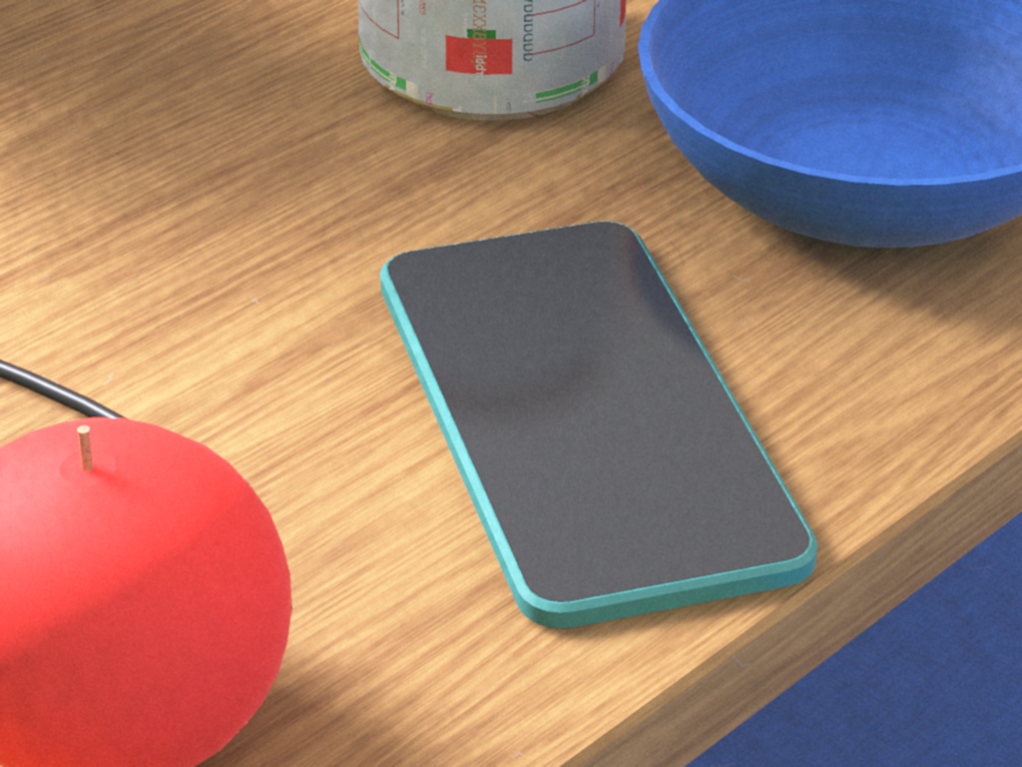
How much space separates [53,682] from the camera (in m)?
0.559

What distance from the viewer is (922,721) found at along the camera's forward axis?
4.935ft

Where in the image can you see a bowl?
[846,111]

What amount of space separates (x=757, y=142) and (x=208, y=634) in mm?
308

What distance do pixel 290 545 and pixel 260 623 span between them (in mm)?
94

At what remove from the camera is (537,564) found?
654mm

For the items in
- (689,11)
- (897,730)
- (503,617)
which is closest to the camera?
(503,617)

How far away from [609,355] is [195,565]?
186mm

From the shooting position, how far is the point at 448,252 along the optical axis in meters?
0.760

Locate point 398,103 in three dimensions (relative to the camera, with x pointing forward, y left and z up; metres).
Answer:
(0.840, 0.035, 0.086)

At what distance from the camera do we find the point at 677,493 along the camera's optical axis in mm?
676

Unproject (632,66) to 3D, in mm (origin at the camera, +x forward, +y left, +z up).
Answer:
(859, -38, 100)

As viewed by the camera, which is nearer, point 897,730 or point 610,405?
point 610,405

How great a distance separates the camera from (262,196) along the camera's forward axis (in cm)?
79.8

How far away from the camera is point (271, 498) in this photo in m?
0.687

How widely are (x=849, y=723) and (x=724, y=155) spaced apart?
0.812 meters

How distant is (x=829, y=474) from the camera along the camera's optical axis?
69.6 centimetres

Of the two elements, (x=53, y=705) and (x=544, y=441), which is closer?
(x=53, y=705)
